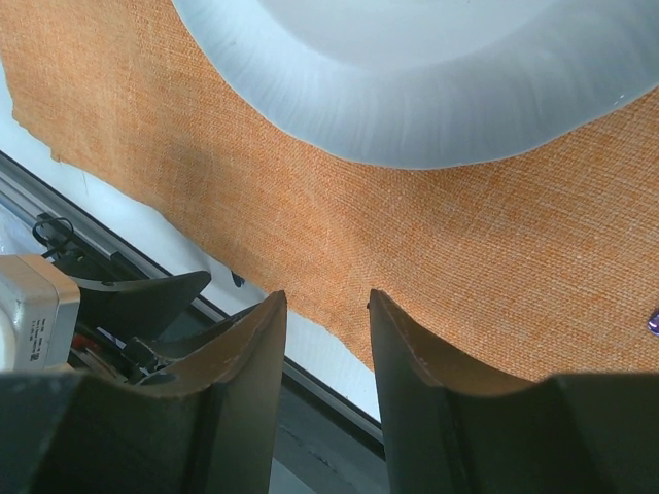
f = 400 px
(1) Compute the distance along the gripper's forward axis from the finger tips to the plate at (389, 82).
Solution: roughly 0.049 meters
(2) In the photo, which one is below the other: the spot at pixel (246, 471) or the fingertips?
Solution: the spot at pixel (246, 471)
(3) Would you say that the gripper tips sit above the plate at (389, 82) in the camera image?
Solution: no
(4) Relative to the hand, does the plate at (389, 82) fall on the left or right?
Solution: right
